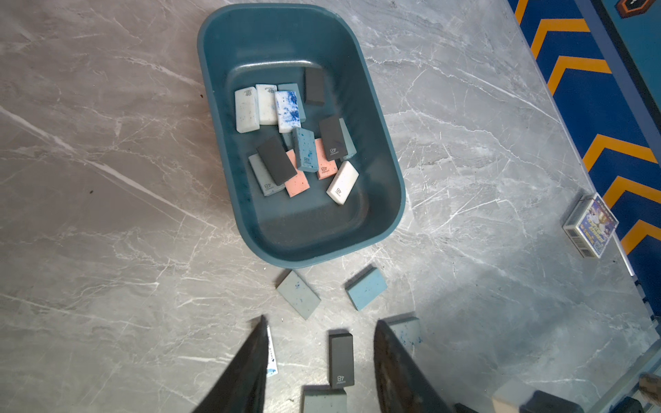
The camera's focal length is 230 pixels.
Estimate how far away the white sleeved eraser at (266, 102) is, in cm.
27.0
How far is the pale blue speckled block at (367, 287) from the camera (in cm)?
26.5
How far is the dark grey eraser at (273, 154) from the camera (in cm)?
23.5
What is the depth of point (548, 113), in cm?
42.5
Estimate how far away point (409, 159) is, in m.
0.324
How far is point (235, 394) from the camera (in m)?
0.061
